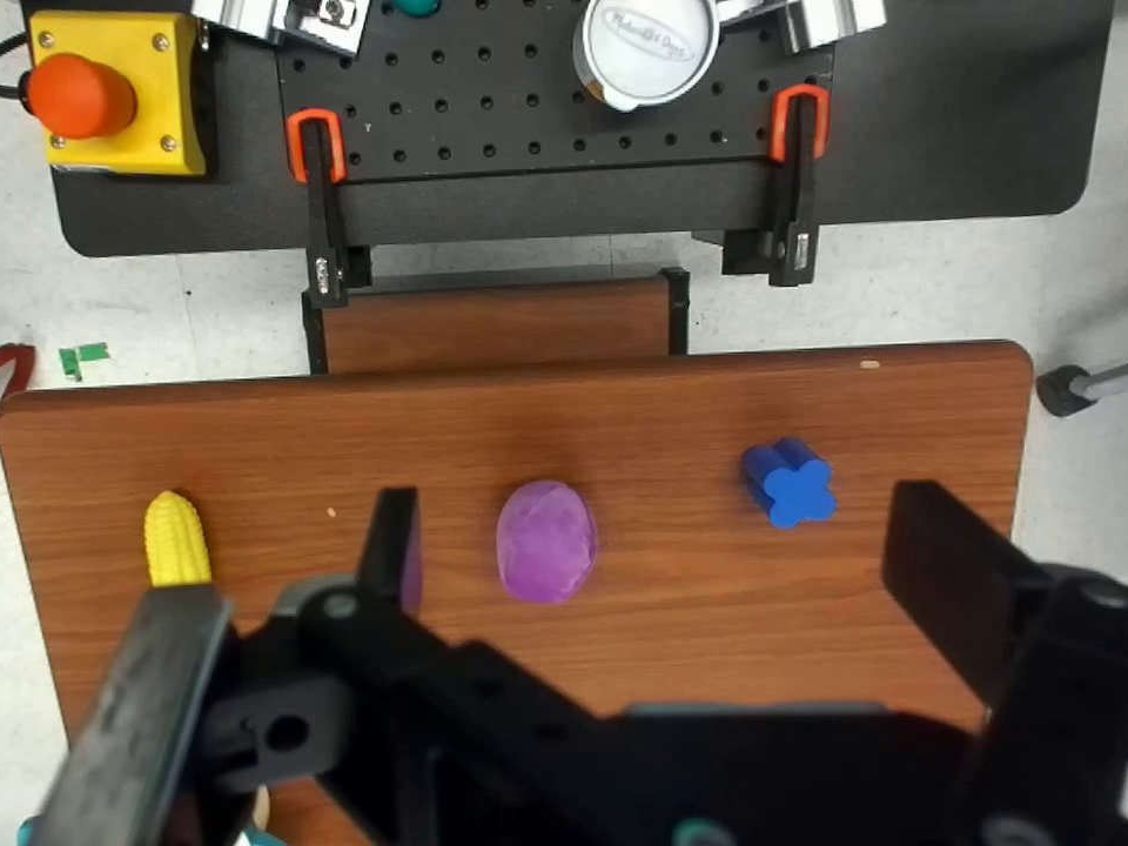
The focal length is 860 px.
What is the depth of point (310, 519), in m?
0.512
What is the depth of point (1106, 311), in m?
1.240
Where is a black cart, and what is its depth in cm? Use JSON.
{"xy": [551, 206], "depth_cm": 46.7}
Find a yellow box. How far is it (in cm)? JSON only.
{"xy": [162, 85], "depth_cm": 42.4}
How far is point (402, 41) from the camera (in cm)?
43.7
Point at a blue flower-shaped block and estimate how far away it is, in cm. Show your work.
Pixel: (790, 483)
Edges: (780, 440), (798, 524)
Size in the image = √((798 - 780)² + (524 - 440)²) = 86 px
True size ≈ 4.8 cm
Depth = focal length × true size / size in the image = 860 × 4.8 / 86 = 48.0 cm
